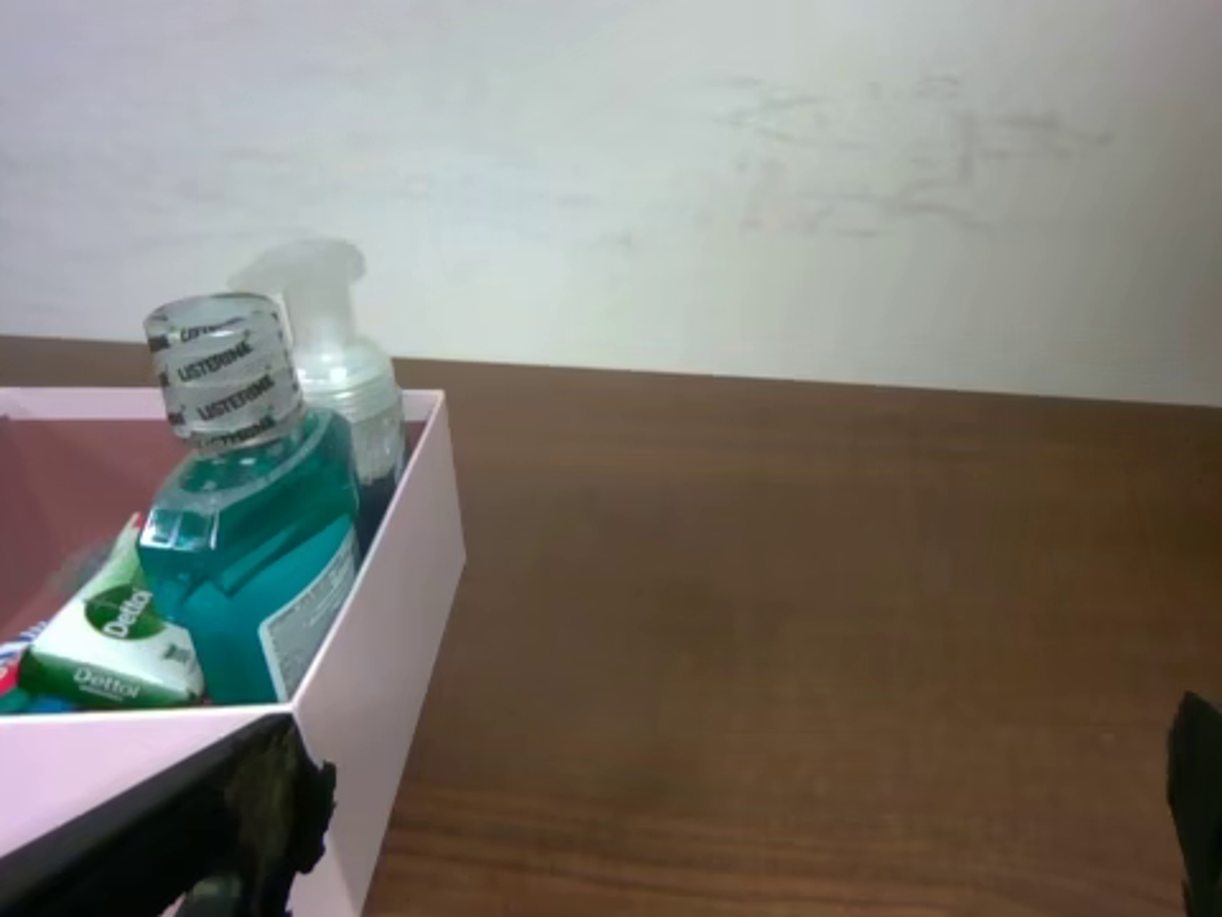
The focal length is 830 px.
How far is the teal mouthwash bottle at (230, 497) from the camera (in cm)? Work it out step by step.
Physical size ≈ 5.6 cm
Edges: (156, 497), (357, 497)
Apparent size = 357 - 156 = 201 px
Depth = focal length * physical size / apparent size = 830 * 5.6 / 201 = 23.1 cm
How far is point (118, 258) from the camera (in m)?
0.618
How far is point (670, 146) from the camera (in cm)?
55.7
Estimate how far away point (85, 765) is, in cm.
20.2
